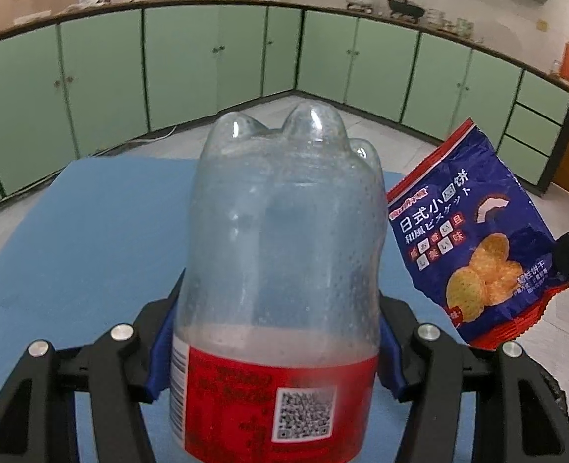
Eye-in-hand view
What is the depth value of the surface at (63, 328)? I need it in centimetres. A rough figure will do. Don't use digits. -> Twenty-one centimetres.
Tell me the distance from the camera to the surface at (349, 333). I need it in centimetres. A rough figure will do. Don't use digits. -> Seven centimetres.
Are the camera and the surface at (232, 3) more than 80 centimetres apart? (yes/no) -> Yes.
Which is nearer to us in this shot, the surface at (397, 0) or the surface at (67, 121)? -> The surface at (67, 121).
If I drew a straight line from the surface at (232, 3) to the surface at (67, 121), how long would it be? I need it in centimetres. A rough figure will do. Don't use digits. -> One hundred fourteen centimetres.
Tell me: the surface at (373, 452) or the surface at (264, 167), which is nearer the camera? -> The surface at (264, 167).
